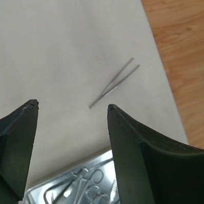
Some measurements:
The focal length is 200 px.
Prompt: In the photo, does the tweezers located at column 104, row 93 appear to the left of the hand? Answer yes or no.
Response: No

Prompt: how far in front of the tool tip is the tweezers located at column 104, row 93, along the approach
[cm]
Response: Around 16.6 centimeters forward.

